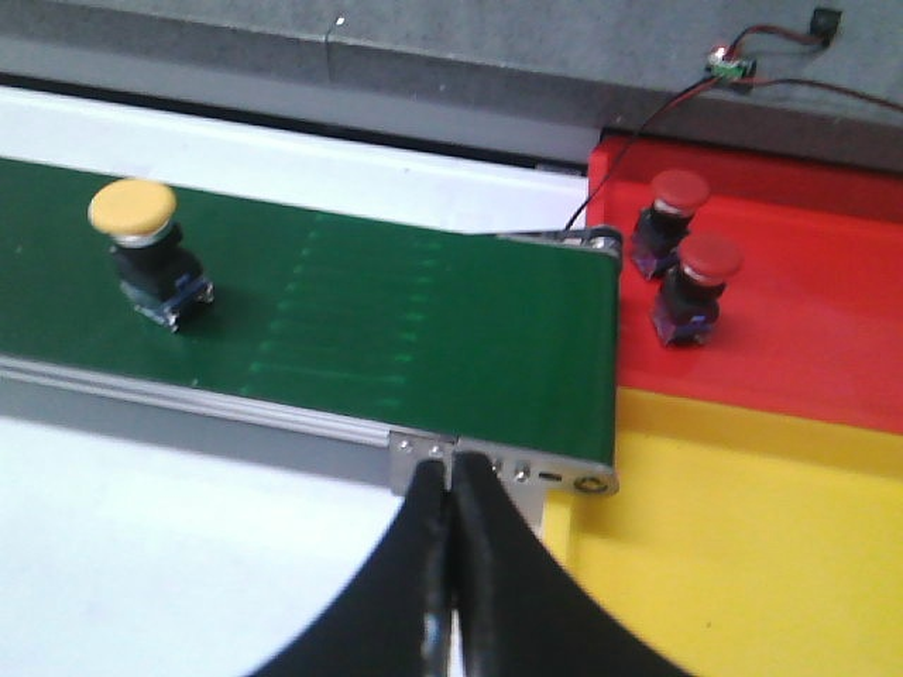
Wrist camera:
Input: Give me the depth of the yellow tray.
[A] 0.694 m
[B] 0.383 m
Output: B
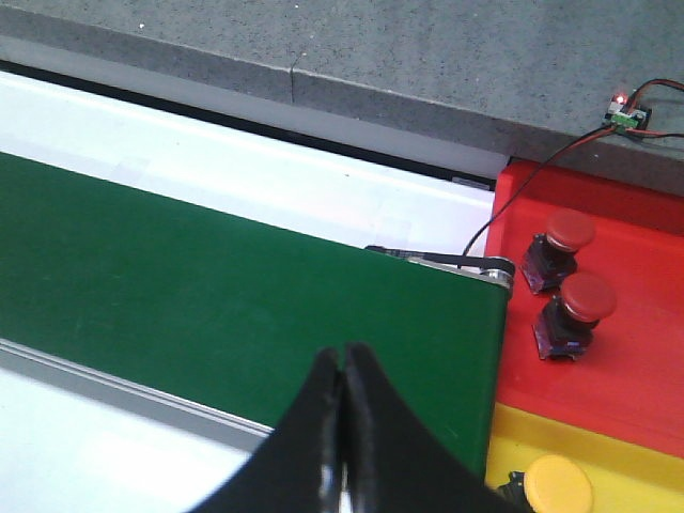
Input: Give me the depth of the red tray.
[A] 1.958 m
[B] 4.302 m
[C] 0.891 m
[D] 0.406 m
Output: D
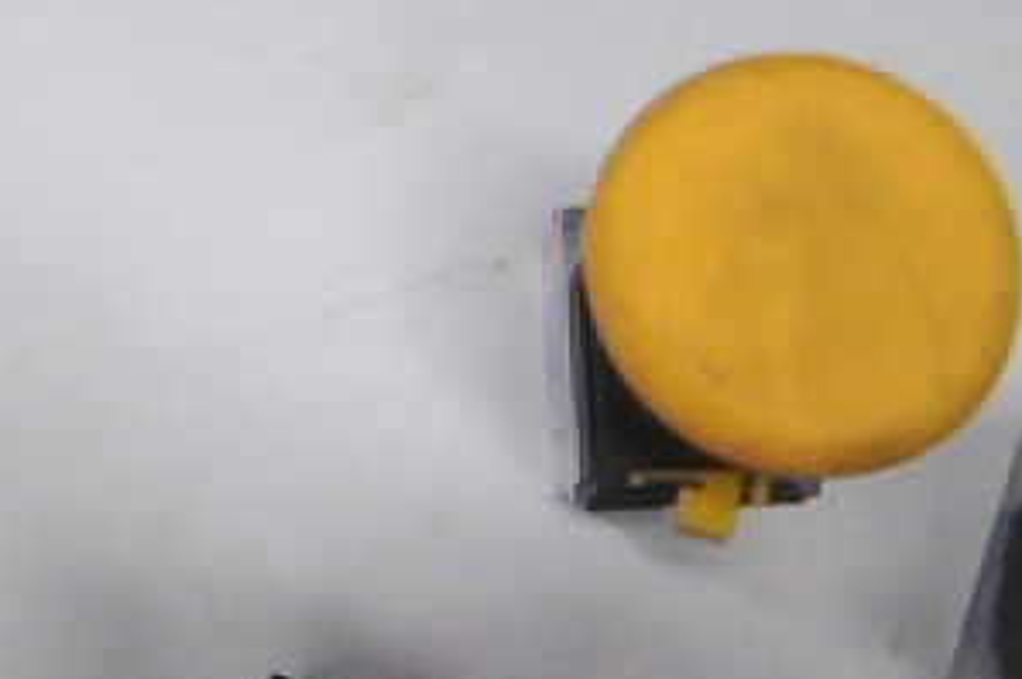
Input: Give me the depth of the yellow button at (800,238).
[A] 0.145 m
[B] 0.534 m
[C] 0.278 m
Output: A
